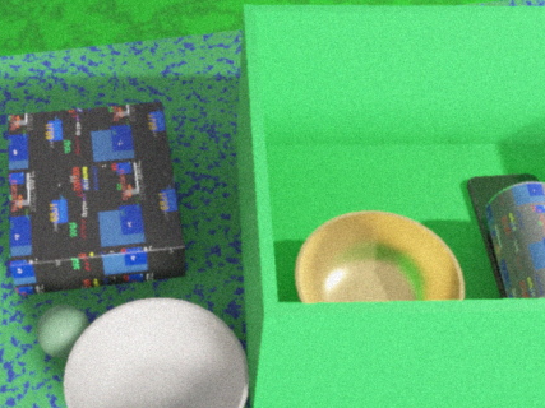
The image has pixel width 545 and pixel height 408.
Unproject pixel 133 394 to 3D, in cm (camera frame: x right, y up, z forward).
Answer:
(-11.1, -15.2, 72.7)

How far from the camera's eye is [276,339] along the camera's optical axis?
2.013 ft

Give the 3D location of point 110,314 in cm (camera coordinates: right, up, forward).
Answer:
(-12.9, -8.8, 72.6)

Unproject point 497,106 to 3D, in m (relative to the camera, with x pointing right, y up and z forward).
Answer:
(0.212, 0.092, 0.876)

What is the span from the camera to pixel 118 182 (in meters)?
0.802

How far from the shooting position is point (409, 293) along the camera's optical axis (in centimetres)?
79.8

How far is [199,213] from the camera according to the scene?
2.776 ft

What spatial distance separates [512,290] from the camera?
755 mm

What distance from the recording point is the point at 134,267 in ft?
2.546

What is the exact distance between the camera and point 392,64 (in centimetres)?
82.3

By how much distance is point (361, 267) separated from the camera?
809 mm

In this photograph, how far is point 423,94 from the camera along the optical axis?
2.812 feet
